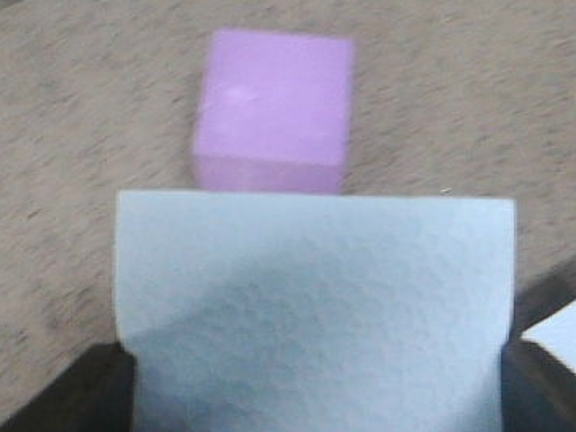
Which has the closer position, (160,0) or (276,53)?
(276,53)

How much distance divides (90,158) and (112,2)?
0.091 metres

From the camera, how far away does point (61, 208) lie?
0.358 m

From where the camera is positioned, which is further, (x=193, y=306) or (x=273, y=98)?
(x=273, y=98)

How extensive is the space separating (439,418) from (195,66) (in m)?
0.308

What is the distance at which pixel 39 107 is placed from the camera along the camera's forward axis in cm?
38.0

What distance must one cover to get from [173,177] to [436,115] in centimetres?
13.2

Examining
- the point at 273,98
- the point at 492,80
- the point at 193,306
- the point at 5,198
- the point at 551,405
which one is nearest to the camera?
the point at 551,405

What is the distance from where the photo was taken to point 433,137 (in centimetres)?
37.9

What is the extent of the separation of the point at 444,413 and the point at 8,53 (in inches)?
13.44

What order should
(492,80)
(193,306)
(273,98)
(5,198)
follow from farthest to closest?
(492,80), (5,198), (273,98), (193,306)

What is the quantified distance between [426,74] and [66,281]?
7.90 inches

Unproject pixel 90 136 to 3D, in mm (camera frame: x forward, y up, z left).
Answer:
(374, 38, 93)

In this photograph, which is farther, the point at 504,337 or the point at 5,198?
the point at 5,198

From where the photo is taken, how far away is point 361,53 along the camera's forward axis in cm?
39.8

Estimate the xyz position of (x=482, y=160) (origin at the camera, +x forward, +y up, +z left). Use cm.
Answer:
(37.4, 2.7, -9.4)

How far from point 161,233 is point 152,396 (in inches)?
0.91

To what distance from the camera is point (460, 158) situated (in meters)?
0.375

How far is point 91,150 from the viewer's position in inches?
14.59

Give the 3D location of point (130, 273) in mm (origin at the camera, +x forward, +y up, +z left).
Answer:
(114, -8, 23)

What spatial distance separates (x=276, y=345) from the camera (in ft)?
0.365

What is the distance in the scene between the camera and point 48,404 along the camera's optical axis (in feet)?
0.315

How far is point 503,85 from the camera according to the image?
0.392 metres
